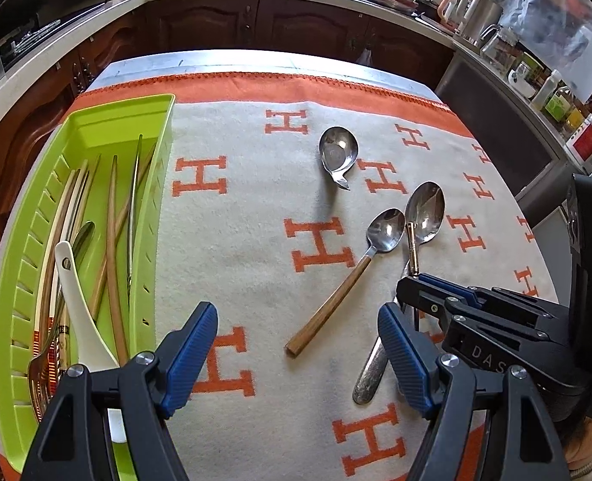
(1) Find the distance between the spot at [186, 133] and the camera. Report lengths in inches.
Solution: Close to 9.1in.
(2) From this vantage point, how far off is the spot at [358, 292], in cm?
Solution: I'd say 18.5cm.
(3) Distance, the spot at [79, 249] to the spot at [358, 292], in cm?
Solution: About 21.2cm, straight-line.
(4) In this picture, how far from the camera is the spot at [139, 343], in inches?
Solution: I'd say 4.1in.
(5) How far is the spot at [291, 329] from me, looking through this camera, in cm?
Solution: About 16.2cm.
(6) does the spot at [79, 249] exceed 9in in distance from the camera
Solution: no
